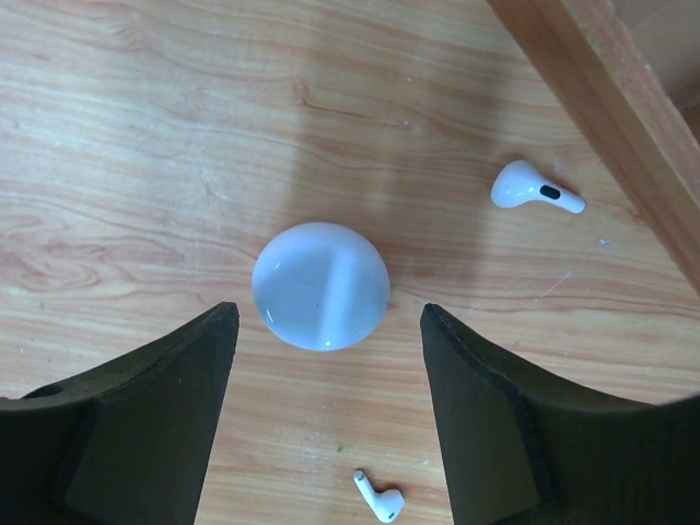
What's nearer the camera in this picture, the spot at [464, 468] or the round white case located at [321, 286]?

spot at [464, 468]

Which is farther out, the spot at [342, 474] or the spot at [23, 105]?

spot at [342, 474]

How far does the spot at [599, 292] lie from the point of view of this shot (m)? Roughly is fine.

0.16

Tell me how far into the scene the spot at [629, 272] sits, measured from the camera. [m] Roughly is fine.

0.16

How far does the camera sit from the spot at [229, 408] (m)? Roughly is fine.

0.20

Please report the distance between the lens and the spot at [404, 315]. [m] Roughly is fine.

0.17

